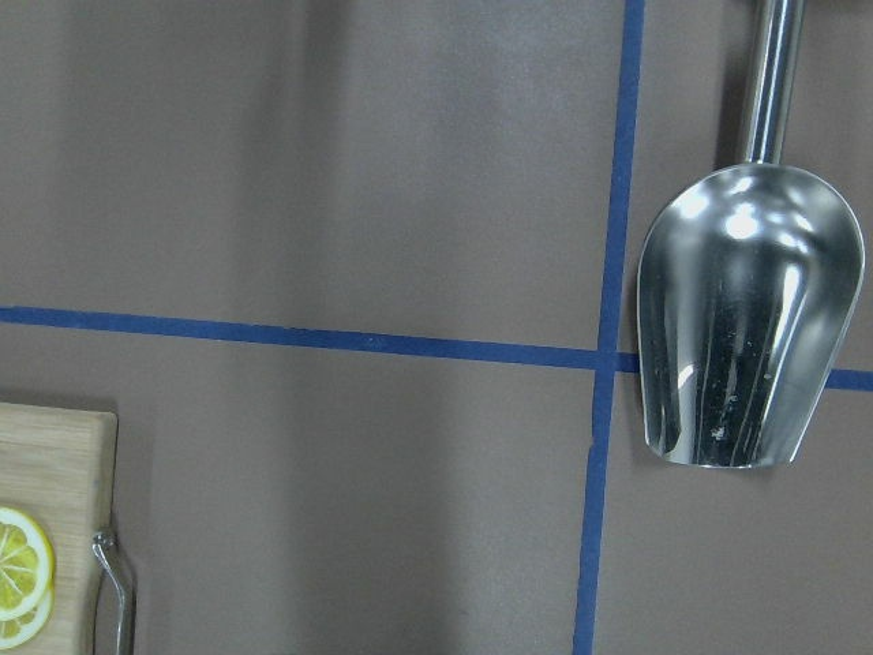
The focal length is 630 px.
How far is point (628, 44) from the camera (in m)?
0.324
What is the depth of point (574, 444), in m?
0.327
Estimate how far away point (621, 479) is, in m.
0.326
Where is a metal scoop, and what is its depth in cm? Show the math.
Position in the image: (753, 259)
Edges: (750, 77), (750, 466)
Size in the image = 466 - 77 = 389 px
Physical size ≈ 18.1 cm
Distance from the camera = focal length * physical size / size in the image = 630 * 18.1 / 389 = 29.3 cm
